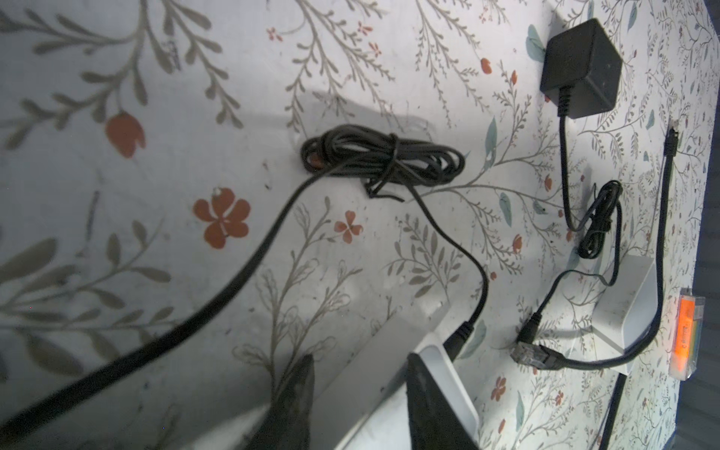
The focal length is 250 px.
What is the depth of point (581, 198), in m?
0.216
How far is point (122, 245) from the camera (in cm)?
7.0
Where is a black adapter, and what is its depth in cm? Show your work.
Location: (583, 63)
Edge pixels: (561, 33), (599, 113)
Size in the image = √((599 − 561)² + (113 − 33)²) = 89 px
Actual size ≈ 5.7 cm
Depth = focal length × actual size ÷ size in the image = 250 × 5.7 ÷ 89 = 16.0 cm
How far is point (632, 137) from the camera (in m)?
0.267
